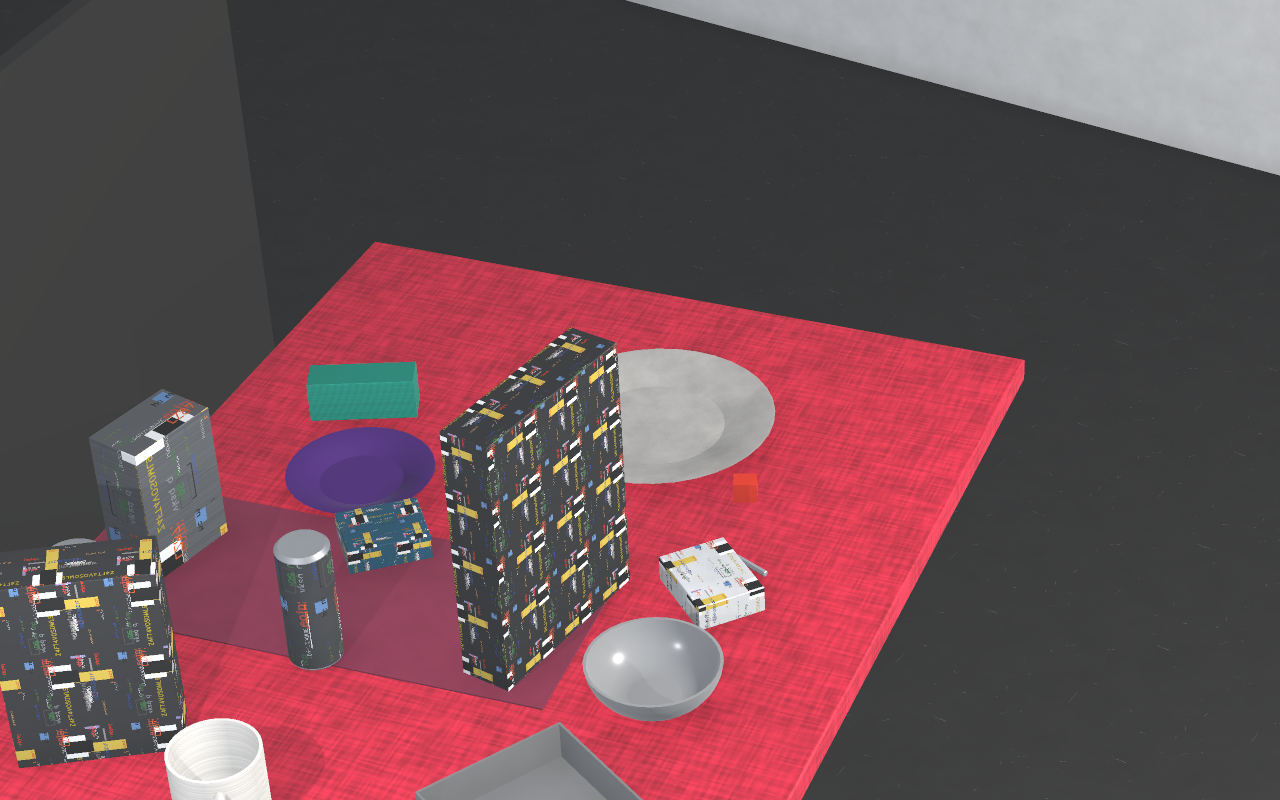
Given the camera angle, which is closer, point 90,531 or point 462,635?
point 462,635

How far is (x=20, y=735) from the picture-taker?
249.3 cm

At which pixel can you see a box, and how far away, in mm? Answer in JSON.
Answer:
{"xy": [712, 583], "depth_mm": 2653}

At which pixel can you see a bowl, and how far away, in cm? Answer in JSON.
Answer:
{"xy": [653, 667], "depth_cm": 258.8}

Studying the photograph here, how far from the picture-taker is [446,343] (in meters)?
3.08

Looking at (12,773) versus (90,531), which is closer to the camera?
(12,773)

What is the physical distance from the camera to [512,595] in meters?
2.53

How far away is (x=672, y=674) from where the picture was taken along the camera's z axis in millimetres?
2580

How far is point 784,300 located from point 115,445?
2.08 metres

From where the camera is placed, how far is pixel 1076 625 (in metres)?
3.85

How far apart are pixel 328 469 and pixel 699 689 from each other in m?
0.54

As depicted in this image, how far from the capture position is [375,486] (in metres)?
2.85

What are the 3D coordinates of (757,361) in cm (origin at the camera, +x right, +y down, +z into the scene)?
(13.0, -4.2, 302.6)

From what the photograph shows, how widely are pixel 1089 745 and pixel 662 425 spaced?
101.0 cm

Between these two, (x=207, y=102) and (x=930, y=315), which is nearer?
(x=207, y=102)

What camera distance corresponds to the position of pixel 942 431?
289.9 cm

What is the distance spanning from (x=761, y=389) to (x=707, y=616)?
0.39 meters

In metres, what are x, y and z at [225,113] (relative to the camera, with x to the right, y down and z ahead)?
(-0.488, -0.337, 3.231)

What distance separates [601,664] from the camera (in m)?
2.57
